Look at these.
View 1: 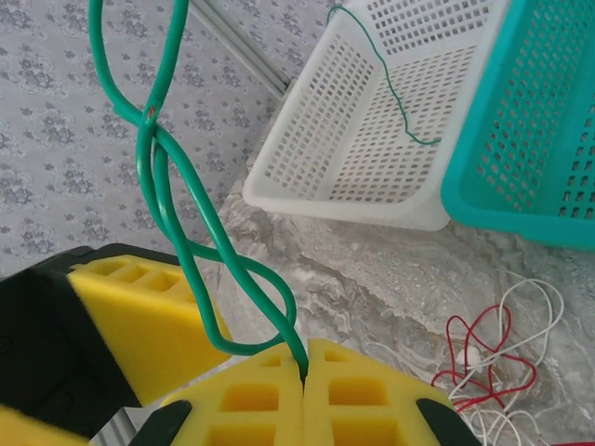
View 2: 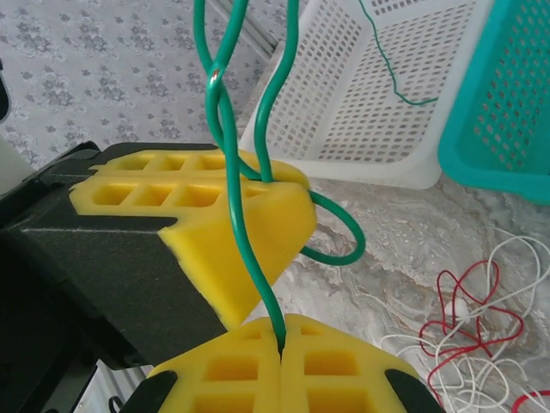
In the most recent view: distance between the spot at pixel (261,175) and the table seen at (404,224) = 30 cm.
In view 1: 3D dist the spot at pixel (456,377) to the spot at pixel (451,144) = 19 cm.
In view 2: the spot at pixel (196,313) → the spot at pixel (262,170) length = 4 cm.
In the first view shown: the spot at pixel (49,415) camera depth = 13 cm.
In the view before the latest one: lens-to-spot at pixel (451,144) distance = 28 cm.
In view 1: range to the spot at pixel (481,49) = 31 cm.
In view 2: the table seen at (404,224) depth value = 36 cm.
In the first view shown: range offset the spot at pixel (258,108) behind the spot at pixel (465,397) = 54 cm.
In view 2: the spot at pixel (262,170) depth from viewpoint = 9 cm.
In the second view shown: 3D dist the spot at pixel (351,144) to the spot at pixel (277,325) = 40 cm.
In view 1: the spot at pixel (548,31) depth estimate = 32 cm.
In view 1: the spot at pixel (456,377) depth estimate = 30 cm.
